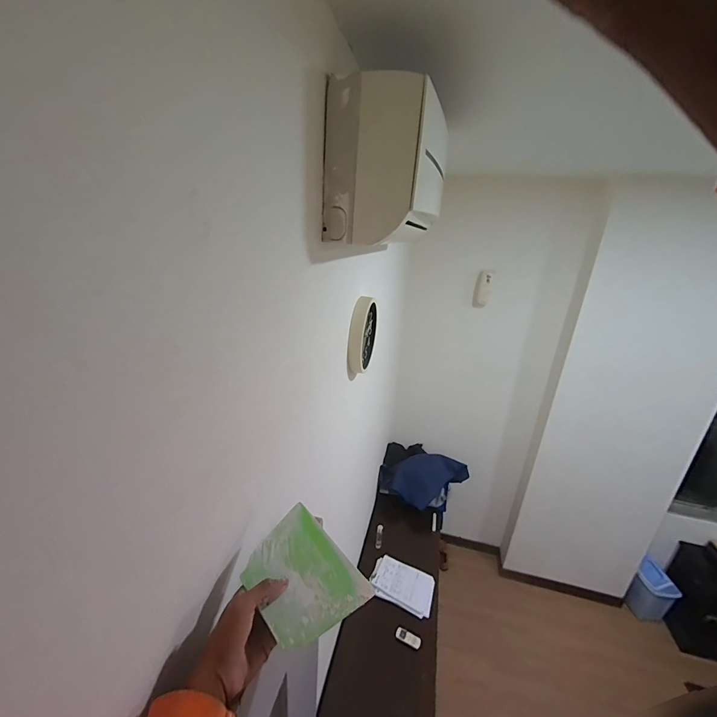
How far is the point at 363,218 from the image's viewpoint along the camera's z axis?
25.42 inches

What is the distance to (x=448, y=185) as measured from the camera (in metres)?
2.001

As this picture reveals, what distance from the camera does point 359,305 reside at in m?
1.014

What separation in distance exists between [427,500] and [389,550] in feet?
1.328

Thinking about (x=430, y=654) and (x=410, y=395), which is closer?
(x=430, y=654)

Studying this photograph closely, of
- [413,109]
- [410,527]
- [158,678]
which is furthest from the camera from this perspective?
[410,527]

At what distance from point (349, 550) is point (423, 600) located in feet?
1.513

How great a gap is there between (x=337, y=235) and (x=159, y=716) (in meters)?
0.705

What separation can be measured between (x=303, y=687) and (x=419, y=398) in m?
1.993

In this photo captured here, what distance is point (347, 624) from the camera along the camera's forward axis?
1.650 m

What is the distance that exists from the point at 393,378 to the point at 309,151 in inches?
87.94

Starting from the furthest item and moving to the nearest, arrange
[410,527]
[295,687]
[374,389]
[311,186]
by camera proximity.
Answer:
1. [374,389]
2. [410,527]
3. [295,687]
4. [311,186]

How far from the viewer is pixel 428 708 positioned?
4.506 feet

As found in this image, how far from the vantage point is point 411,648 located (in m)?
1.569

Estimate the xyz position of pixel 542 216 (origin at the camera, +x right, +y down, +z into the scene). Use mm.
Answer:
(1040, -804, 1918)

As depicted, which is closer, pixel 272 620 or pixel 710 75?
pixel 710 75

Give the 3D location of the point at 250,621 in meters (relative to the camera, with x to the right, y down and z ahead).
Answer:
(-0.134, 0.326, 0.419)

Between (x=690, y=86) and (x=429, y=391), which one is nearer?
(x=690, y=86)

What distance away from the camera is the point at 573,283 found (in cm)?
203.9

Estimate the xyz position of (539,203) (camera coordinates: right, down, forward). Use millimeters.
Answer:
(1015, -866, 1897)

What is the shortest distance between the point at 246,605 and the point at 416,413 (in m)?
2.520

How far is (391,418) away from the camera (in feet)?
9.328

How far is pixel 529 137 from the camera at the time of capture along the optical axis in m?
1.721
